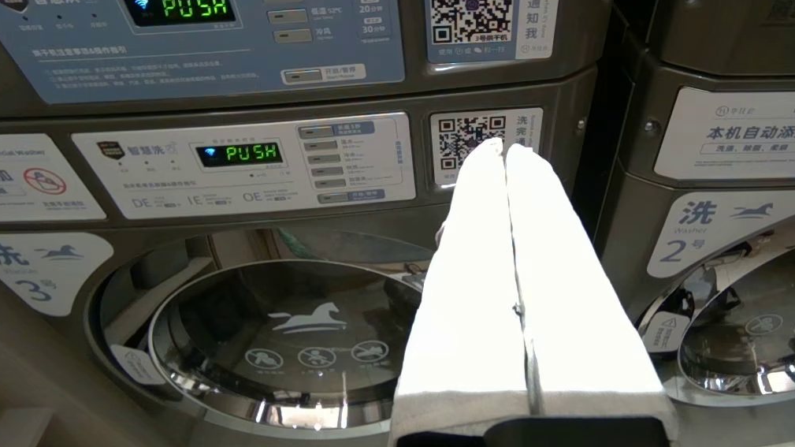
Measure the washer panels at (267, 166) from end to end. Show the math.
True size ≈ 28.8 cm
Edge pixels: (99, 177), (412, 157)
Apparent size = √((412 - 99)² + (177 - 157)²) = 314 px
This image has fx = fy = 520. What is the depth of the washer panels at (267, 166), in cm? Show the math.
Distance = focal length · true size / apparent size = 520 · 28.8 / 314 = 47.7 cm
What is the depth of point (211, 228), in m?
0.524
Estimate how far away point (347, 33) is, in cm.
38.7
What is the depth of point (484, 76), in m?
0.434
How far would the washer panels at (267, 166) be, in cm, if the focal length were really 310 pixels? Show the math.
Distance = focal length · true size / apparent size = 310 · 28.8 / 314 = 28.4 cm
